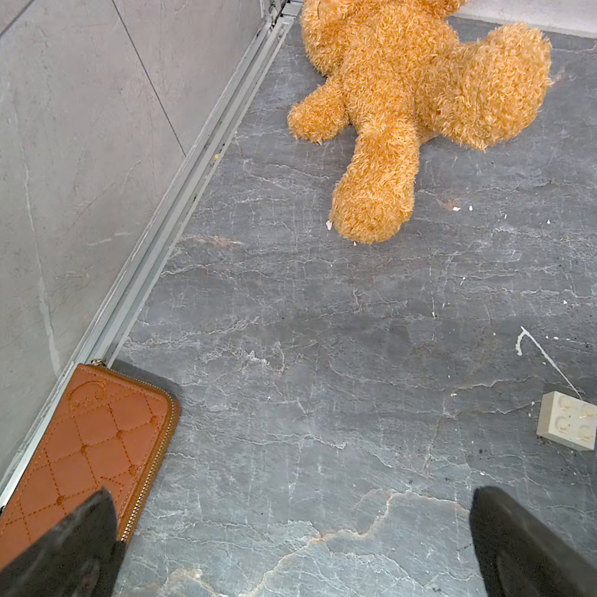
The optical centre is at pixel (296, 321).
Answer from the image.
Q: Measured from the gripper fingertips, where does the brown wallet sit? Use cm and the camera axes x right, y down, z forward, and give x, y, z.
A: (-14.9, 3.0, 20.3)
